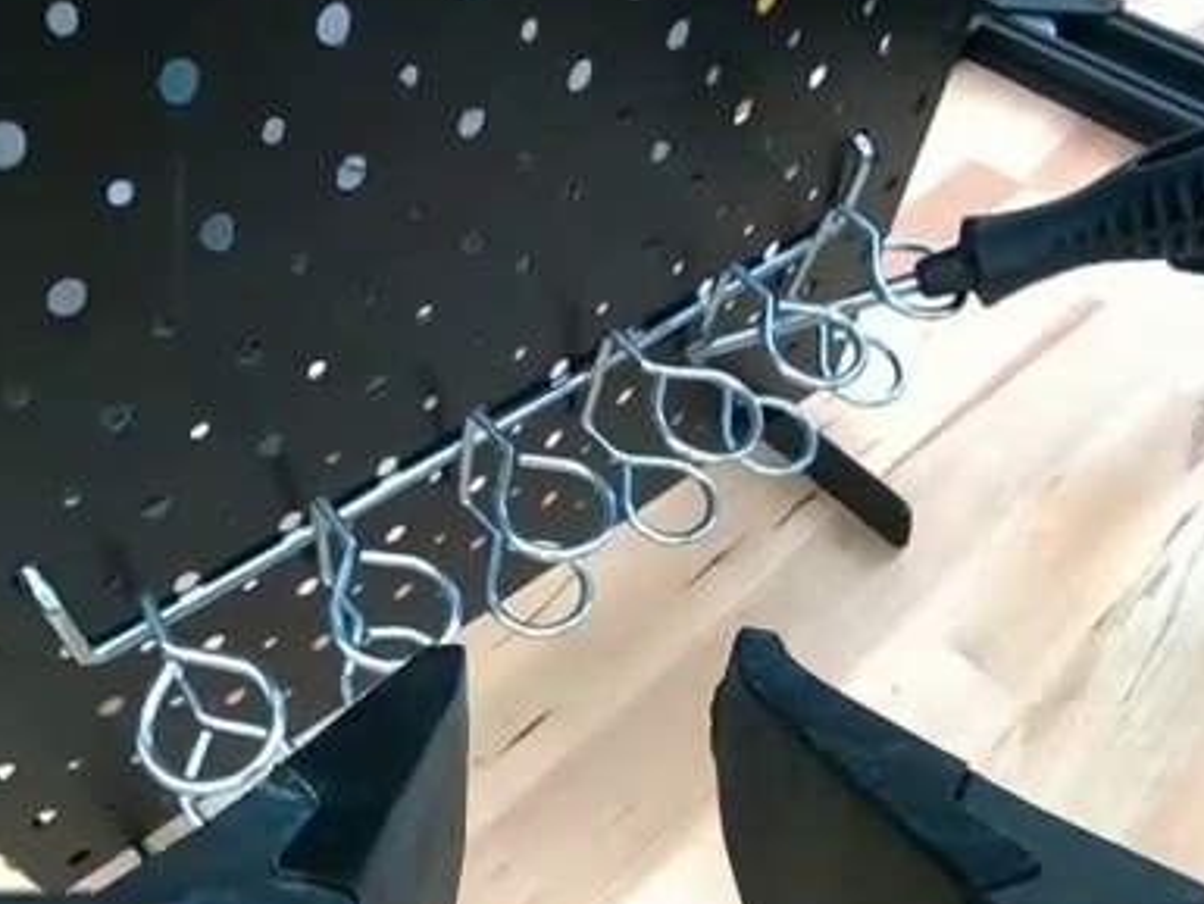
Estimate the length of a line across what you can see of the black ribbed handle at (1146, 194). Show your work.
Actual size ≈ 2.4 cm
Edge pixels: (1133, 161), (1170, 257)
Size in the image = √((1170 − 1133)² + (257 − 161)²) = 103 px
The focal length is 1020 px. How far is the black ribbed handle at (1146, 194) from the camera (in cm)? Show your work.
Distance from the camera = focal length × actual size ÷ size in the image = 1020 × 2.4 ÷ 103 = 23.8 cm
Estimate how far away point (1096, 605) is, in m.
0.344
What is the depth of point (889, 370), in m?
0.403
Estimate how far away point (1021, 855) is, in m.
0.063
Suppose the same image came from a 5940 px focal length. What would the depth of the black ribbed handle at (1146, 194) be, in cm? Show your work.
Distance from the camera = focal length × actual size ÷ size in the image = 5940 × 2.4 ÷ 103 = 138.4 cm
